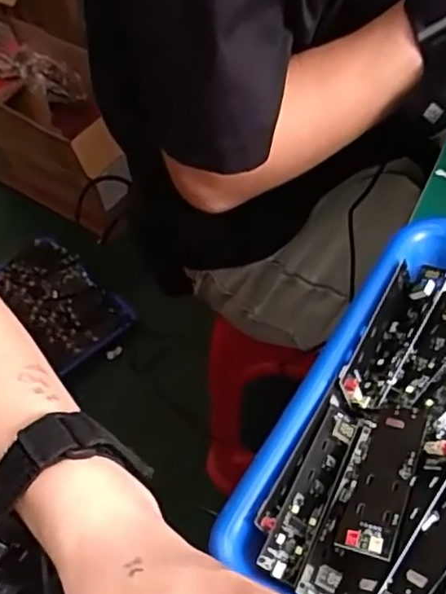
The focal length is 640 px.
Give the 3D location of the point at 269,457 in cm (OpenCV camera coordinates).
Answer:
(2.3, 7.7, 29.8)

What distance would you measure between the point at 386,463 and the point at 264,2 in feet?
0.976

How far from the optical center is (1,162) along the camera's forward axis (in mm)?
1574

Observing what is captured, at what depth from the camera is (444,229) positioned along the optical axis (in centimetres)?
38.3

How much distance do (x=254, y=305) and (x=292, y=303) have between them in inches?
1.71

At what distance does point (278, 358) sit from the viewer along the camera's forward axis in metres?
0.808

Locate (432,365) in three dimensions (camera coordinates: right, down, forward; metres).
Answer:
(0.111, 0.037, 0.332)

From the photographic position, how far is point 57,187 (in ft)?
4.921

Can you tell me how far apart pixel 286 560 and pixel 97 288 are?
1.179m

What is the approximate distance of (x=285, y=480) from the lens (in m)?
0.293

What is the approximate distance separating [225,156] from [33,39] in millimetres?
1263

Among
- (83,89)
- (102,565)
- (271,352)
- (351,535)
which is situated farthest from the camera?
(83,89)

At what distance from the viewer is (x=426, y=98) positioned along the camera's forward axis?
473 mm

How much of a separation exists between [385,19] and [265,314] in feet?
0.931

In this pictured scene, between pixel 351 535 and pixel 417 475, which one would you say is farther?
pixel 417 475

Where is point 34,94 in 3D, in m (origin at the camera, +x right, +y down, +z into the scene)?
(-0.379, -0.390, 1.470)

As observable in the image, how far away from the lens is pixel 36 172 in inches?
59.79

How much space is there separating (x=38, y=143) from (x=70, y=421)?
1234mm

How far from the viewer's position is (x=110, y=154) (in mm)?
1333

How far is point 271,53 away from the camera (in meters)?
0.462

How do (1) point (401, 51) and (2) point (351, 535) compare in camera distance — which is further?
(1) point (401, 51)

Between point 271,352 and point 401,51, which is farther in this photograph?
point 271,352

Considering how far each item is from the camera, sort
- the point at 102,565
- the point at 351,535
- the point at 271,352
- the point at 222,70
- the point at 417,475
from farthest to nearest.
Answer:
the point at 271,352, the point at 222,70, the point at 417,475, the point at 351,535, the point at 102,565
